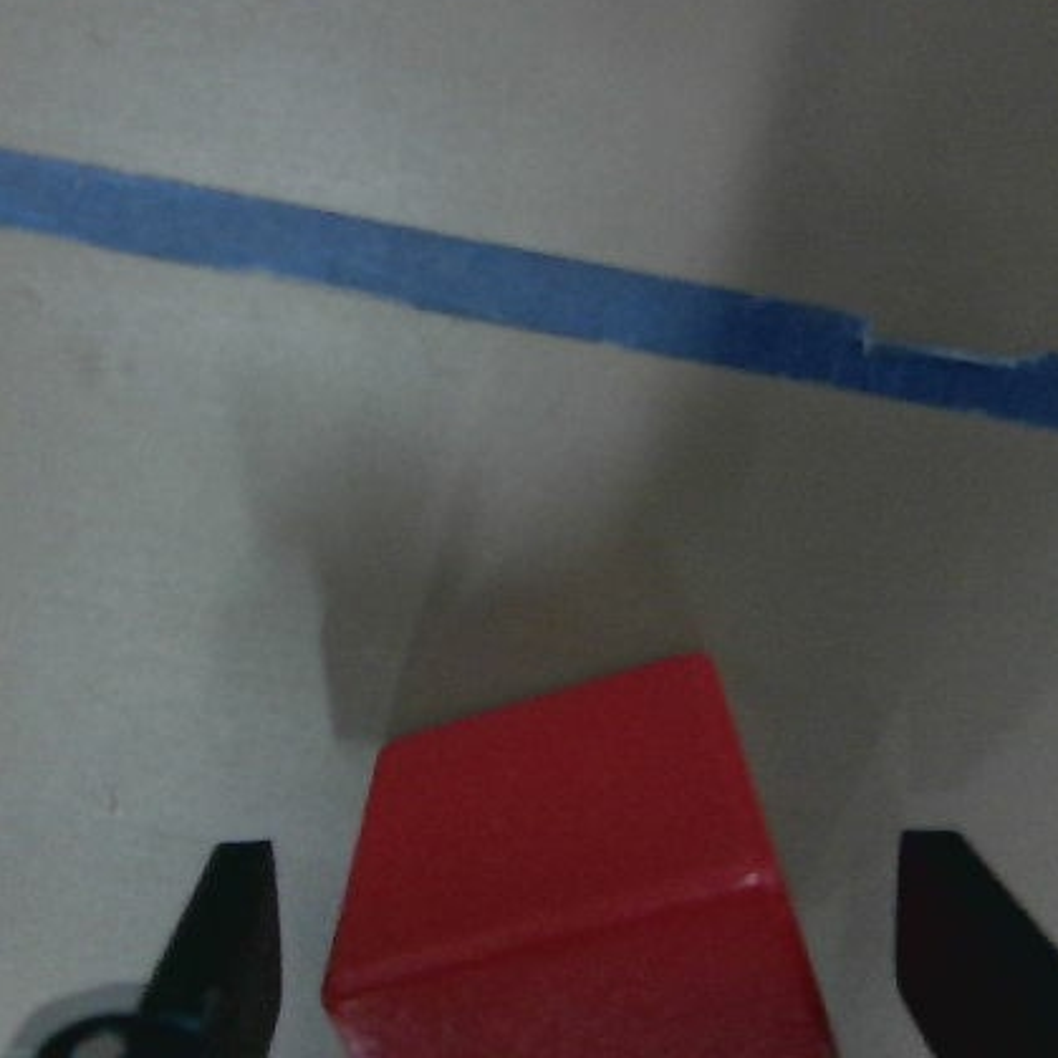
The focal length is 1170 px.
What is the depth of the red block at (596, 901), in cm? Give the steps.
Real span ≈ 4.7 cm
Opposite edges: (327, 982), (770, 850)
Span in pixels = √((770 − 327)² + (982 − 850)²) = 462 px
Distance from the camera = focal length × real span / span in pixels = 1170 × 4.7 / 462 = 11.9 cm
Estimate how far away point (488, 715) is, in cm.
16.2
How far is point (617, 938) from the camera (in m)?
0.12
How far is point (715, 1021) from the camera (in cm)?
12.0
